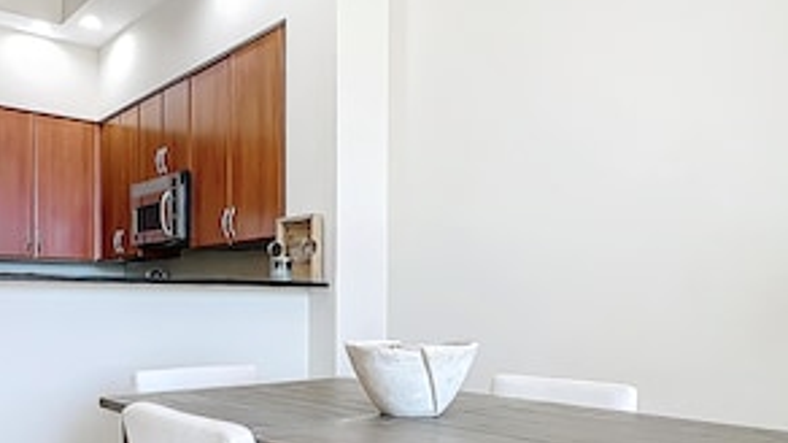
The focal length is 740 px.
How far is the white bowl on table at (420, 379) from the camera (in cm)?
160.9
